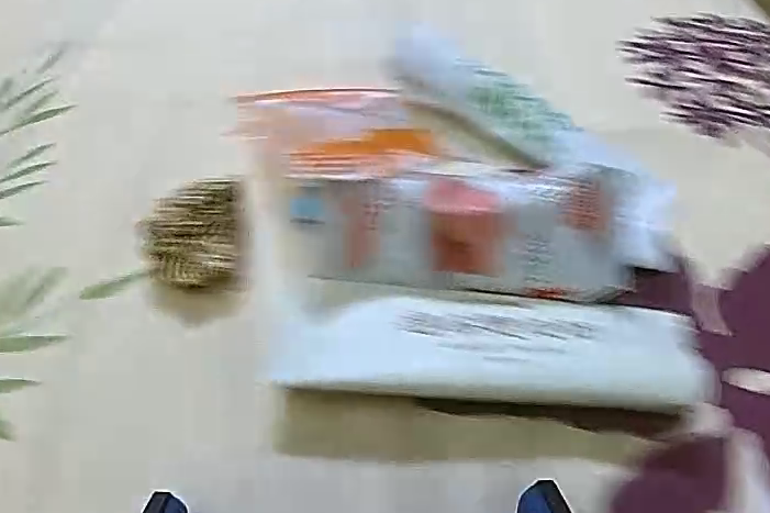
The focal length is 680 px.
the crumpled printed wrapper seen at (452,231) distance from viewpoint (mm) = 143
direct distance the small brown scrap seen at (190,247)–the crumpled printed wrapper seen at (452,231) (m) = 0.06
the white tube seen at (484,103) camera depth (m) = 0.19
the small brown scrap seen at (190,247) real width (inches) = 1
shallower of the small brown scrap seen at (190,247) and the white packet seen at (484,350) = white packet
